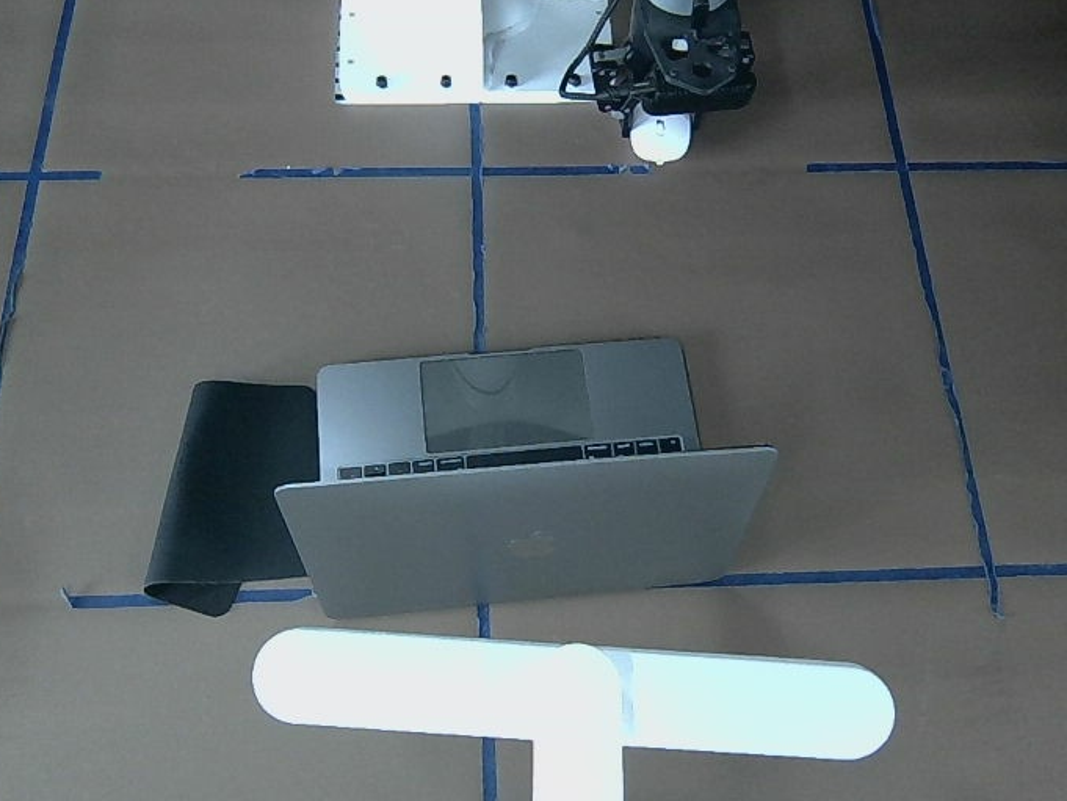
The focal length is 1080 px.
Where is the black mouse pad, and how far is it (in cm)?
(223, 527), 83.9 cm
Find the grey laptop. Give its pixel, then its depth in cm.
(447, 485), 65.0 cm
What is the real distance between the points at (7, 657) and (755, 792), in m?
0.558
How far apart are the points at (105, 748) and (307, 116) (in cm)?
58.7
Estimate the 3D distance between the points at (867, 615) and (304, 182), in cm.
61.6
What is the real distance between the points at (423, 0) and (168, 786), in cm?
73.2
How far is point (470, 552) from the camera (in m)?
0.733
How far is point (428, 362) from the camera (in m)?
0.906
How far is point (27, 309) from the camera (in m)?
0.919
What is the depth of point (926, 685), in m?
0.817
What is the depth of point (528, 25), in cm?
104.5
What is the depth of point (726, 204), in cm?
99.9
